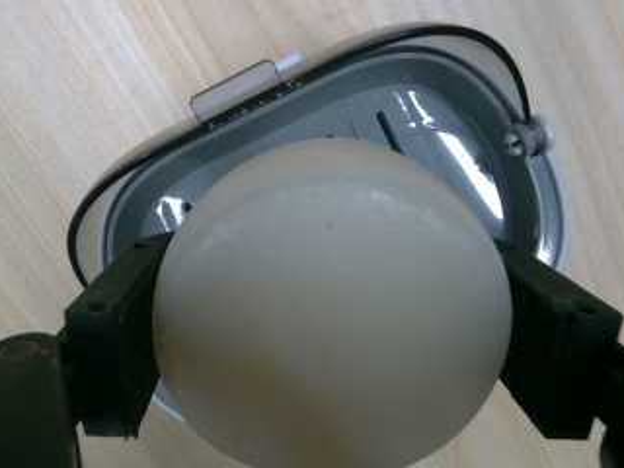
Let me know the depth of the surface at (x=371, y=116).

0.141 meters

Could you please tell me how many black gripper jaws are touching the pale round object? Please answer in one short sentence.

Two black gripper jaws are touching the pale round object.

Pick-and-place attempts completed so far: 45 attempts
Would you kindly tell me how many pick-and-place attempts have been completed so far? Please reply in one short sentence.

So far, 45 attempts have been completed.

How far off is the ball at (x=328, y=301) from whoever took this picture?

0.070 meters

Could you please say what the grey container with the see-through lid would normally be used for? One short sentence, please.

It would normally be used for holding something small, such as a bar of soap.

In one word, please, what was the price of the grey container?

Unknown

